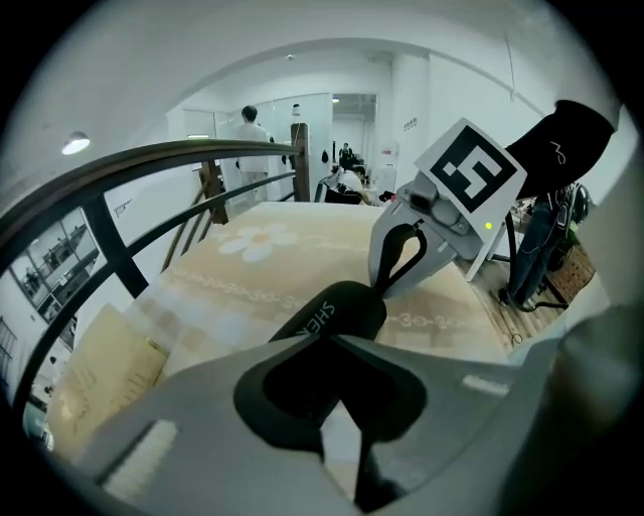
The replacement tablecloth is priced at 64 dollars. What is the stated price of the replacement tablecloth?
64 dollars.
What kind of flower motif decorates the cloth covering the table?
A white daisy-like flower.
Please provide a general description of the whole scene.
The photo shows a wide-angle indoor view in which gripper jaws and a second gripper-like device meet at a dark object above a surface covered with a pale patterned cloth. A railing runs along the left side. In the background, several people are visible in a room with white walls.
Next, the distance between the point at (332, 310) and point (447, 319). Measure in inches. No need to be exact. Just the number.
6
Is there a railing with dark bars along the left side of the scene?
Yes, there is.
